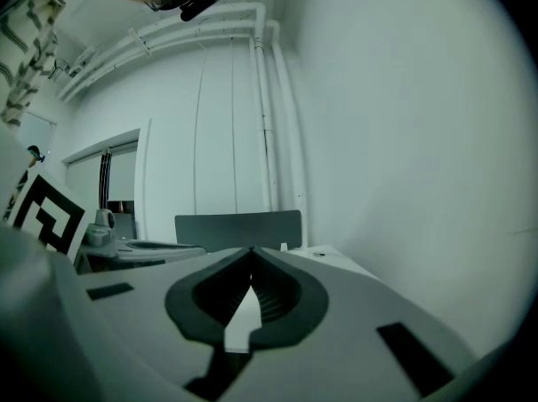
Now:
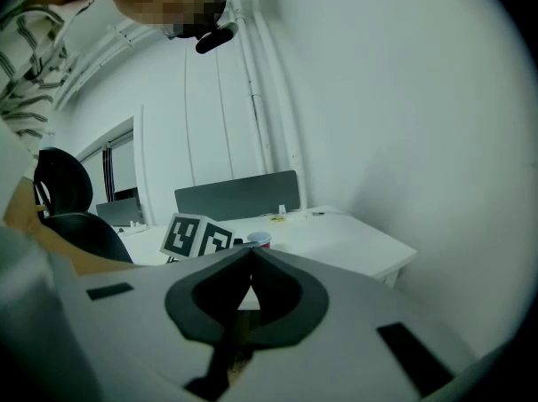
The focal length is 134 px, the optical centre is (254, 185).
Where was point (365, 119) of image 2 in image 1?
[374, 172]
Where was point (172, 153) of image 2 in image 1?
[176, 175]
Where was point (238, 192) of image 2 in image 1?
[242, 227]
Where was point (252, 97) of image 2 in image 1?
[264, 132]
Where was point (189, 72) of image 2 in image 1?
[204, 94]
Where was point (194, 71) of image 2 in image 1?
[208, 94]
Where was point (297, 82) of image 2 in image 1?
[308, 121]
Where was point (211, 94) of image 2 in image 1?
[223, 121]
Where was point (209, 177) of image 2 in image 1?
[211, 205]
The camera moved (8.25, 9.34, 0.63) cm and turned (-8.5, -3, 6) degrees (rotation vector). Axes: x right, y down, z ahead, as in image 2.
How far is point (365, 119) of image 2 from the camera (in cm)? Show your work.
In image 1: (374, 172)
Lens distortion: too large to triangulate
Estimated depth ≈ 43.4 cm
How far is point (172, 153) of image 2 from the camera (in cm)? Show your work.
In image 1: (176, 175)
Lens distortion: too large to triangulate
Estimated depth ≈ 94.4 cm
